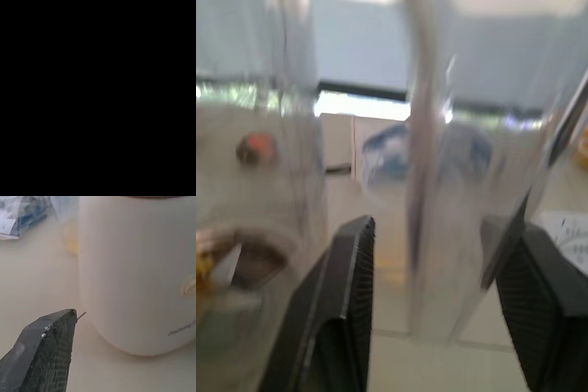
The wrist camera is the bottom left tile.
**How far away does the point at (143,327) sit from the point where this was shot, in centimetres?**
The point at (143,327) is at a depth of 24.6 centimetres.

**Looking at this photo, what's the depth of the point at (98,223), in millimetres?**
In camera coordinates, the point at (98,223) has a depth of 215 millimetres.

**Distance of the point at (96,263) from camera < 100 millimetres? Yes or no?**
no

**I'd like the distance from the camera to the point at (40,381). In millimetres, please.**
The distance from the camera to the point at (40,381) is 68 millimetres.

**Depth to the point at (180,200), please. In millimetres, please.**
The depth of the point at (180,200) is 197 millimetres.

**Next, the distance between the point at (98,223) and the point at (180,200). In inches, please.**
The direct distance between the point at (98,223) and the point at (180,200) works out to 2.4 inches.

